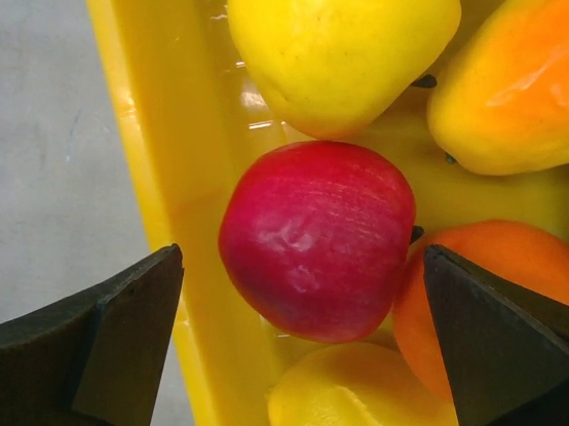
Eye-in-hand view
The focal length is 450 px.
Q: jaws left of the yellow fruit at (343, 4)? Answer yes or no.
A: Yes
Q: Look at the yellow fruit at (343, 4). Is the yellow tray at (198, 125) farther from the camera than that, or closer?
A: farther
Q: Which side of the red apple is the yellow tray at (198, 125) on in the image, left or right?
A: left
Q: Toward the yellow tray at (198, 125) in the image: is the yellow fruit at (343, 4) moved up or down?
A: down
